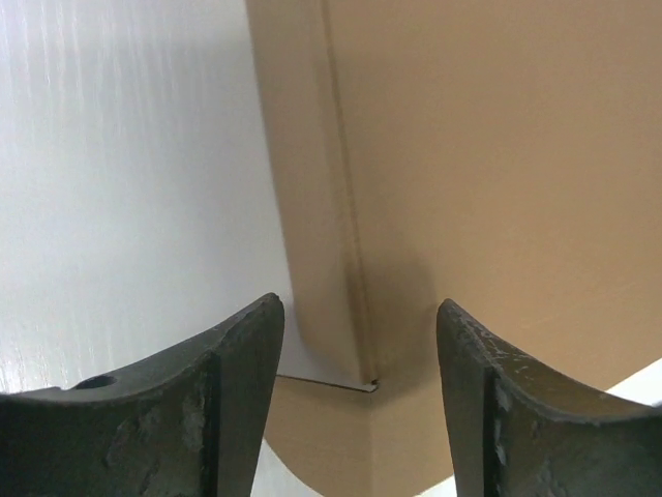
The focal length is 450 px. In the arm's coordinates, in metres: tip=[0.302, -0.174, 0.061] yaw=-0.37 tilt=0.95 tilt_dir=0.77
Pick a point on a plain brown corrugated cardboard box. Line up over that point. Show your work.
Plain brown corrugated cardboard box: pixel (502, 132)
Where the gripper would land: (358, 303)
Offset right in the picture ~ 0.052 m
Offset up in the picture ~ 0.061 m
Picture right, in the arm's axes = (cos(yaw), sin(yaw)) = (cos(-0.37), sin(-0.37)) = (0.932, -0.362)
Picture up, in the arm's axes = (-sin(yaw), cos(yaw)) = (0.362, 0.932)
Move = offset right * picture right + offset up * picture up = 0.052 * (0.932, -0.362) + 0.061 * (0.362, 0.932) = (0.071, 0.038) m
New position = tip + move = (0.302, -0.174) + (0.071, 0.038) = (0.373, -0.136) m
Length of the move = sqrt(0.071**2 + 0.038**2) = 0.081 m
Lined up already (within 0.02 m)? 0.081 >= 0.02, so no
